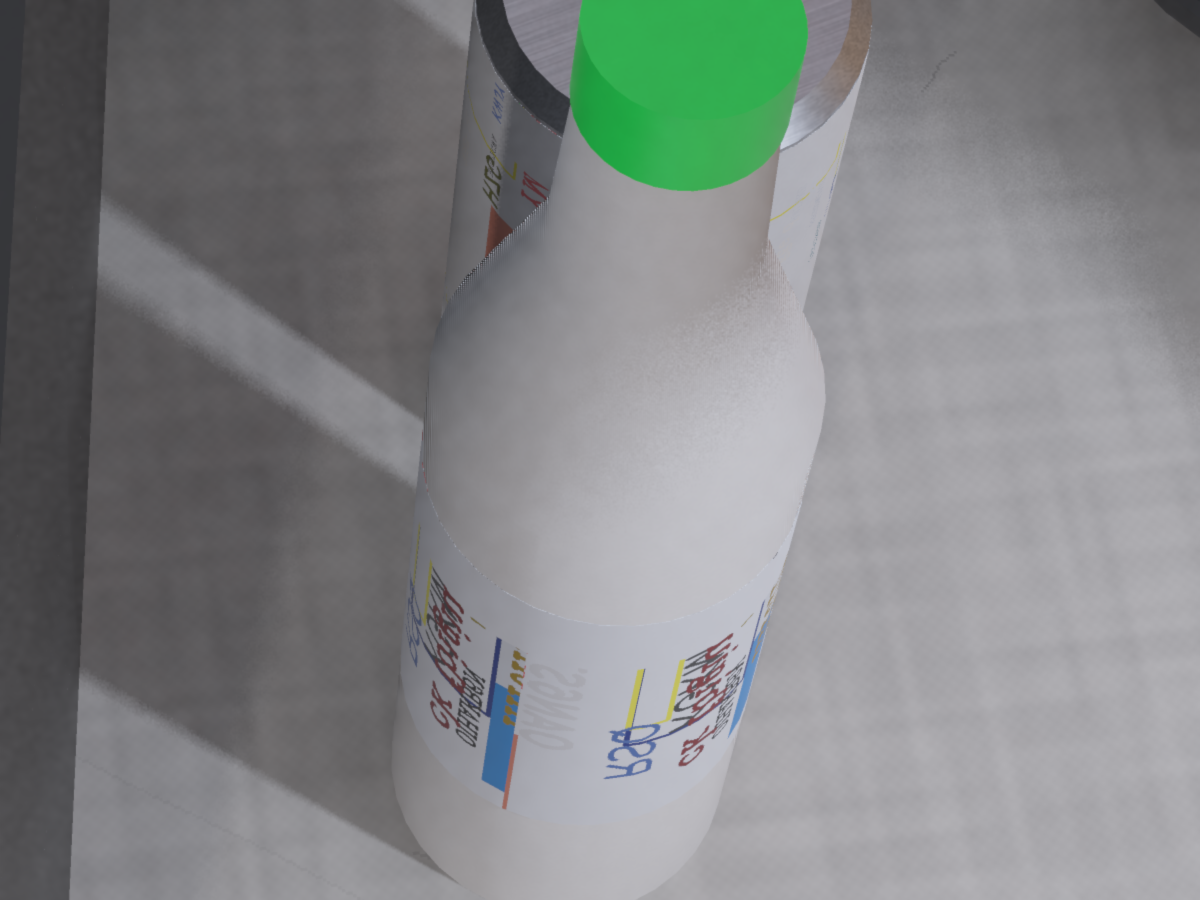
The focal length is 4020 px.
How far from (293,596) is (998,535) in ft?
0.436

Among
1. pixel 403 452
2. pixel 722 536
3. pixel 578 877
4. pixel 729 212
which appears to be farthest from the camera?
pixel 403 452

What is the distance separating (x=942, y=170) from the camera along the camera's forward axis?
0.796 metres

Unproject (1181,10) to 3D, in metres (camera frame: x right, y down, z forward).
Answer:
(0.111, -0.084, 0.769)

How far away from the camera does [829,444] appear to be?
763 mm

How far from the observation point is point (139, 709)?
724mm

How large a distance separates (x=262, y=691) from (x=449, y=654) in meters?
0.091

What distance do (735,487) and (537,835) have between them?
0.378ft

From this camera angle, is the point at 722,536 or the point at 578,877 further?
the point at 578,877

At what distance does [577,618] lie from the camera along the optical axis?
611 millimetres

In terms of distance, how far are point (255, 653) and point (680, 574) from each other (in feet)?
0.502

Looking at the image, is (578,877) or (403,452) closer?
(578,877)

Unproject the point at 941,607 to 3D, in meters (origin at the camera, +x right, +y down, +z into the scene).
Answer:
(0.064, 0.029, 0.748)

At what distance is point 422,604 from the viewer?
64.8 cm

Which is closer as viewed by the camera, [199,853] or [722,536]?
[722,536]

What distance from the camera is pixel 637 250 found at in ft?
1.794

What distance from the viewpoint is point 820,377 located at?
60.6cm

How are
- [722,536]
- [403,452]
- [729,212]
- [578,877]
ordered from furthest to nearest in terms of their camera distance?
[403,452]
[578,877]
[722,536]
[729,212]

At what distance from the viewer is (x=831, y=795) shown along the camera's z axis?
0.728 m

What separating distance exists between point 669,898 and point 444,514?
0.421ft

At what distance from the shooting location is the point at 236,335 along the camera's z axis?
0.764 meters

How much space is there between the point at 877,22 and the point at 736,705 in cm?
19.6

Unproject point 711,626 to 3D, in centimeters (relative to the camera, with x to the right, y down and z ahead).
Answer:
(1.7, 2.7, 62.2)
